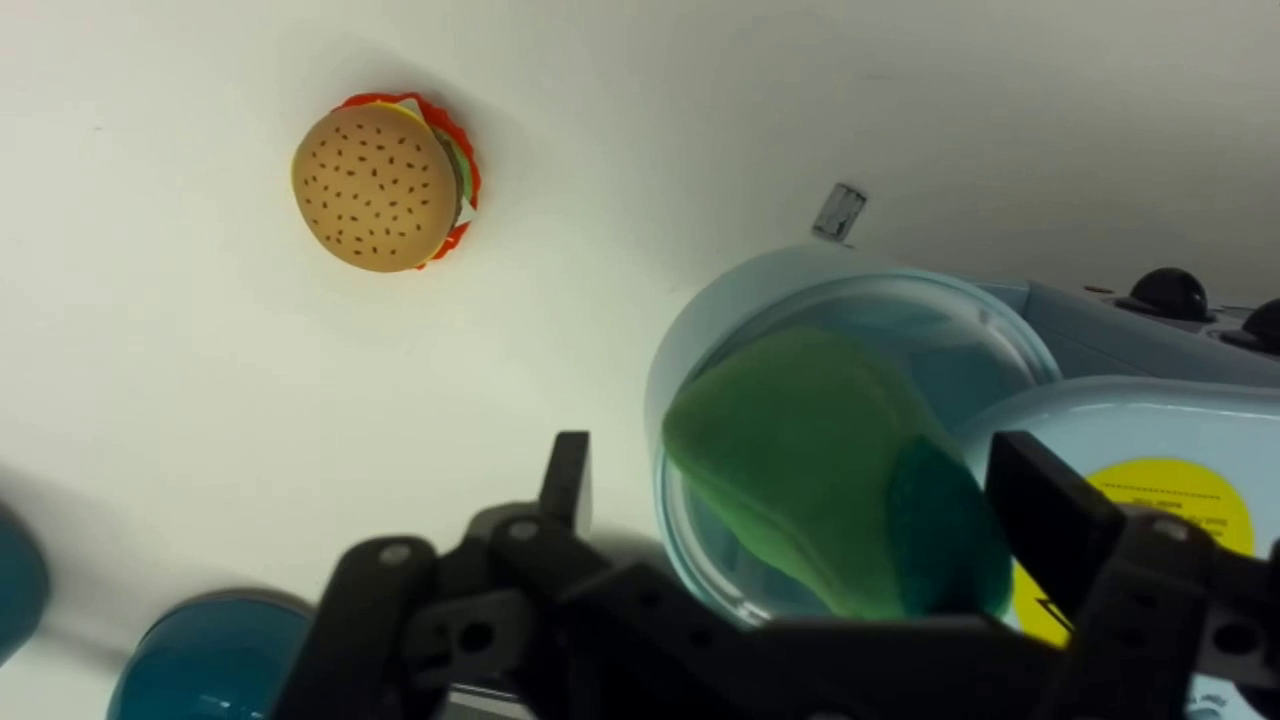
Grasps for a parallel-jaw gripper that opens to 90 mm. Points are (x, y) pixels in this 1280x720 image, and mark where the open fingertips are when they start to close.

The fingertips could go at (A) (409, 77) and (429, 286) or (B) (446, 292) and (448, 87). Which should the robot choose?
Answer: A

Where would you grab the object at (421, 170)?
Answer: [[356, 80], [426, 284]]

